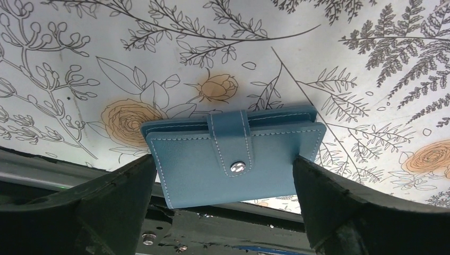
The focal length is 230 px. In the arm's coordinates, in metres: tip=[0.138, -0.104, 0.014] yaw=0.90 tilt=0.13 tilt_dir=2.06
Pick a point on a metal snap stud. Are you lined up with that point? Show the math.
Metal snap stud: pixel (238, 167)
Where the gripper would land: (222, 158)
Error right in the picture: about 0.010 m
Error up in the picture: about 0.002 m
Picture right, in the arm's axes = (cos(yaw), sin(yaw)) = (cos(0.90), sin(0.90)) = (0.622, 0.783)
Picture up, in the arm's axes = (-sin(yaw), cos(yaw)) = (-0.783, 0.622)
Move = error right * picture right + error up * picture up = 0.010 * (0.622, 0.783) + 0.002 * (-0.783, 0.622) = (0.005, 0.009) m
Goal = tip + move = (0.138, -0.104) + (0.005, 0.009) = (0.143, -0.095) m
Length of the move = sqrt(0.005^2 + 0.009^2) = 0.010 m
Lined up (within 0.02 m)? 0.010 < 0.02, so yes
